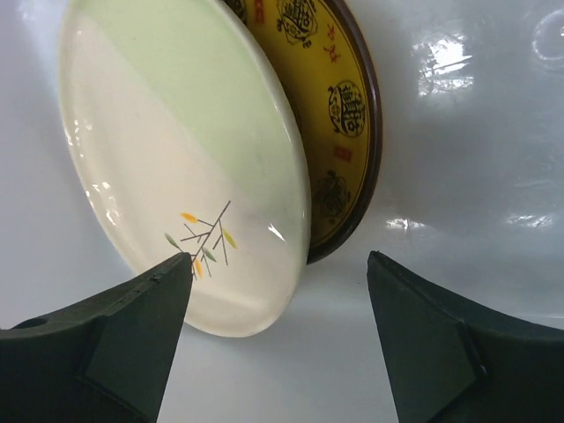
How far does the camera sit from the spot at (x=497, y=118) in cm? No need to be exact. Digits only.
14
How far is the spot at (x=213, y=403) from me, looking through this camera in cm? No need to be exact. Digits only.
30
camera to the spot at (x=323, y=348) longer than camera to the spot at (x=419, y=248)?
yep
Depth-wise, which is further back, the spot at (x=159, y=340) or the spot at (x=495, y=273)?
spot at (x=495, y=273)
